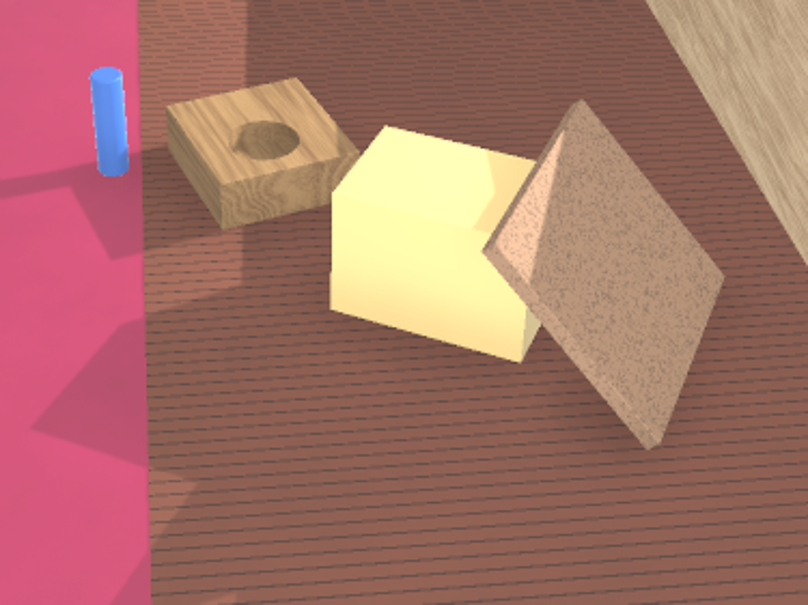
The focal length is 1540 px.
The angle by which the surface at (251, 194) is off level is 90°.
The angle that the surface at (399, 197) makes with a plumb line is 89°.
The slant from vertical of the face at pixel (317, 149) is 88°.
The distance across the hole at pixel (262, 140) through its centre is 1.6 inches.
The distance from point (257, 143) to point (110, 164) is 3.4 inches.
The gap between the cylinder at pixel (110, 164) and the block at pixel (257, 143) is 1.1 inches.
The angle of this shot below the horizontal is 38°.
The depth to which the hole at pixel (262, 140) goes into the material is 0.5 inches.
